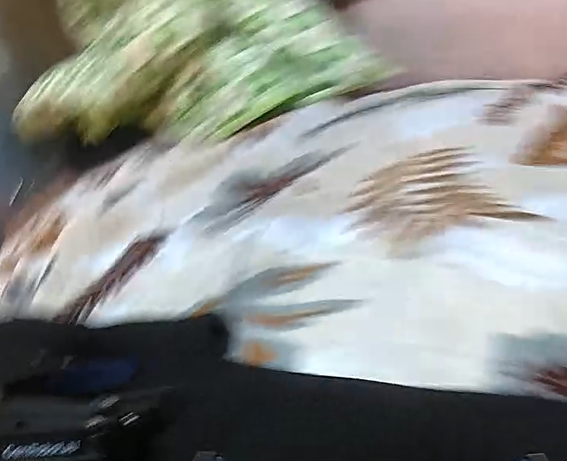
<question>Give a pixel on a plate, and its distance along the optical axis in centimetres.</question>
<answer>No plate in view.</answer>
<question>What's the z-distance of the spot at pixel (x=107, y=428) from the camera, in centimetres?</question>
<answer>19.4cm.</answer>
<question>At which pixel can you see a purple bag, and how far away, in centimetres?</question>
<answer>Purple bag not visible.</answer>
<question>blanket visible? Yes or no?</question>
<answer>Yes.</answer>
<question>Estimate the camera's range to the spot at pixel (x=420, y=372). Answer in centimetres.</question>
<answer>23.3cm.</answer>
